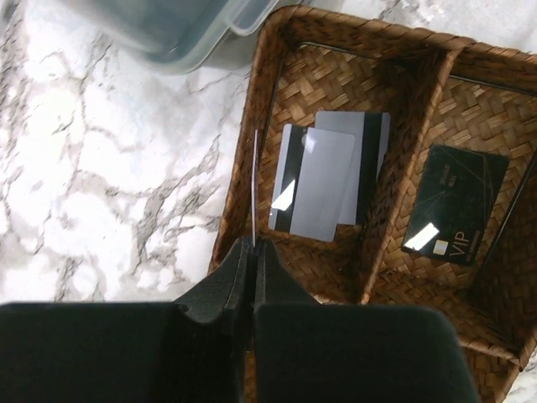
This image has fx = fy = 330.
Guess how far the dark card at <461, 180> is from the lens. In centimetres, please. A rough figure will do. Estimated at 24 centimetres.
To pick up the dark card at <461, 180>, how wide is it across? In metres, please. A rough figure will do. I'd put it at 0.05 metres.
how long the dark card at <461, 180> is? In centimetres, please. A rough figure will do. I make the dark card at <461, 180> about 8 centimetres.
